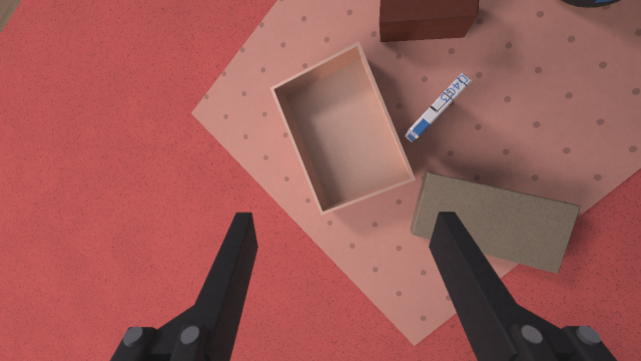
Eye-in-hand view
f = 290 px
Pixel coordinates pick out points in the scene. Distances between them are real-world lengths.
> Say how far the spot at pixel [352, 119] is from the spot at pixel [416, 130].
3 in
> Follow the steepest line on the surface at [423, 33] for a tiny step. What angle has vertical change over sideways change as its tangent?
90 deg
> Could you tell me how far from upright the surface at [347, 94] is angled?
90 deg
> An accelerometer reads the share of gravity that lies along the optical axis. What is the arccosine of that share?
14 deg
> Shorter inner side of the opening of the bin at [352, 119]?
3 in
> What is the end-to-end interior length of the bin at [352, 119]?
4 in
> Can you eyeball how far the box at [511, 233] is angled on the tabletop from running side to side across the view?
12 deg
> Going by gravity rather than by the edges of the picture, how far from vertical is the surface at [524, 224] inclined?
90 deg
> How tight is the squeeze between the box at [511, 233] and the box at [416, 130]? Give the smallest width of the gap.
1 in
